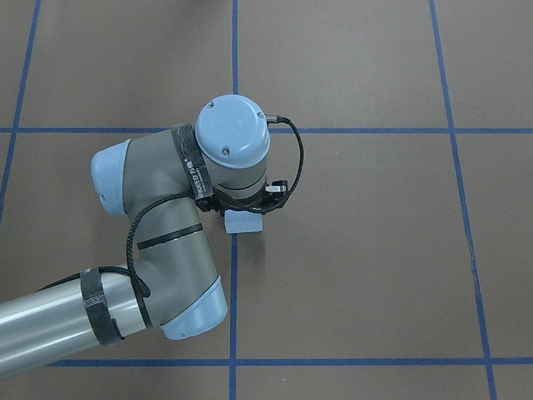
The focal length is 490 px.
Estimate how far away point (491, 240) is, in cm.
82.9
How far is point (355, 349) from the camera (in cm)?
76.5
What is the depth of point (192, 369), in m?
0.76
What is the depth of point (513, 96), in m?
0.93
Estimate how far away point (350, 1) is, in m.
1.01
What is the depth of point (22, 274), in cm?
79.8
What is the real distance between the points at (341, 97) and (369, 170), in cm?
15.8
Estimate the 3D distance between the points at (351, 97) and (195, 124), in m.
0.49
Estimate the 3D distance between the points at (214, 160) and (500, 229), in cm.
57.3
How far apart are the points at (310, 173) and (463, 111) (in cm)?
32.2
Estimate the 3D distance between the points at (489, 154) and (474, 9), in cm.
32.3
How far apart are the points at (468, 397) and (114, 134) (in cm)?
72.7
